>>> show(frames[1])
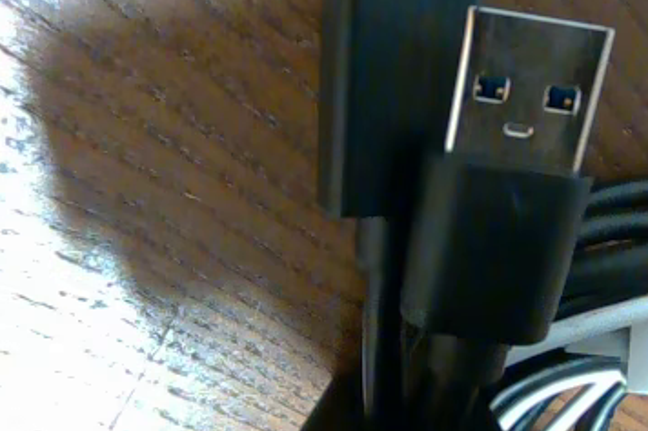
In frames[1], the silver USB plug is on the right.
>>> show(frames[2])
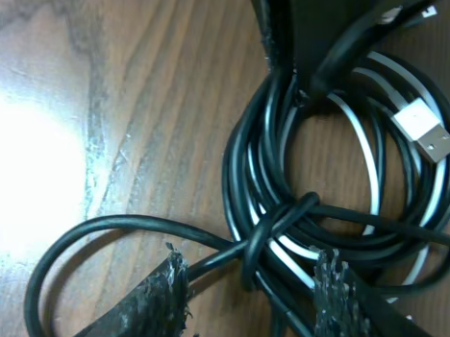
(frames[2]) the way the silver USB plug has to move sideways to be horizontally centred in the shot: left.
